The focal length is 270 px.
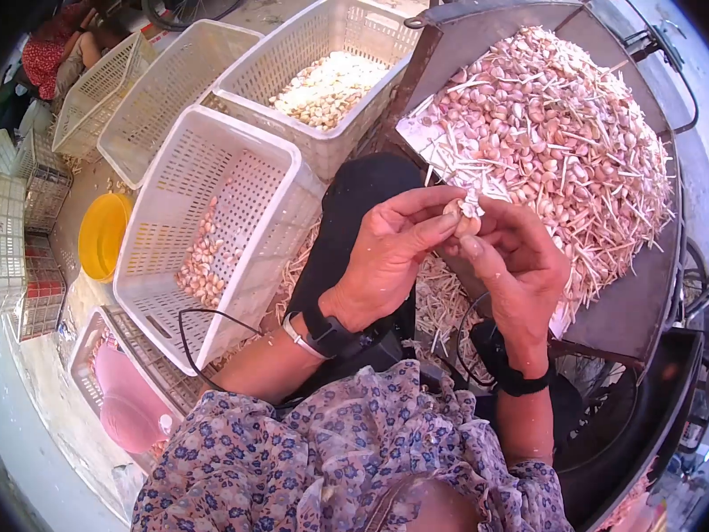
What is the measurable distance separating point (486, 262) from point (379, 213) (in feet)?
0.31

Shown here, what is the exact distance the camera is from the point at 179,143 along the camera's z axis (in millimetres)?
506

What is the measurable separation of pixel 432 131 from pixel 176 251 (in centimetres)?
76.6

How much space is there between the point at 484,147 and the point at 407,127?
0.15 metres

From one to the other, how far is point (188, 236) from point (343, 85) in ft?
2.25

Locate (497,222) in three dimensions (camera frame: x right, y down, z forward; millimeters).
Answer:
(112, -35, 192)

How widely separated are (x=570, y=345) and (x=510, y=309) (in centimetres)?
46.0

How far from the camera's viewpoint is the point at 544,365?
0.598ft

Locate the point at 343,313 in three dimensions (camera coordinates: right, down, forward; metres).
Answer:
(-0.009, 0.039, 0.224)

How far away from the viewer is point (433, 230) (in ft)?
0.64

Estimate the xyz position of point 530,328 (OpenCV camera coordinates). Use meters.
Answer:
(0.128, 0.044, 0.165)

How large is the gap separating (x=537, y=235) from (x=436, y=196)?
0.273ft

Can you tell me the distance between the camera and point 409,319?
0.37m

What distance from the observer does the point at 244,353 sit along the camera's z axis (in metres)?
0.25

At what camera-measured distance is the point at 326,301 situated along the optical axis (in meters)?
0.23

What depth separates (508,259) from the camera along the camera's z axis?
20.7 cm

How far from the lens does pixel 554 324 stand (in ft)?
1.49

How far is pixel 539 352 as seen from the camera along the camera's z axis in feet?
0.57
